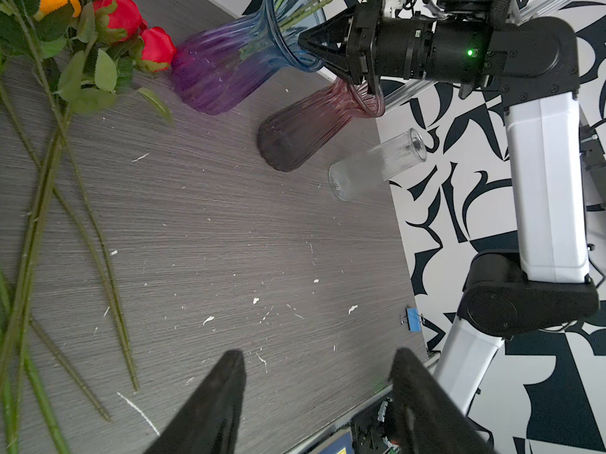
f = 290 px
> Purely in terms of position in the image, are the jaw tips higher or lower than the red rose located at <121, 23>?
The jaw tips are lower in the image.
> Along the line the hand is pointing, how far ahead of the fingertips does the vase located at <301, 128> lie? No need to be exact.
Around 41 centimetres to go.
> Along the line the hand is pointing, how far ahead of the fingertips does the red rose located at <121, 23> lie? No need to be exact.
Around 34 centimetres to go.
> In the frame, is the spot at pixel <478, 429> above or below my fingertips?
In the frame, the spot at pixel <478, 429> is below the fingertips.
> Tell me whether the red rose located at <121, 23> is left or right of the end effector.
Left, I think.
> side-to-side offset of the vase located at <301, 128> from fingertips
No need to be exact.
2 centimetres to the left, roughly.
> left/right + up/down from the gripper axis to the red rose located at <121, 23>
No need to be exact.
Move the gripper 23 centimetres to the left and 12 centimetres up.
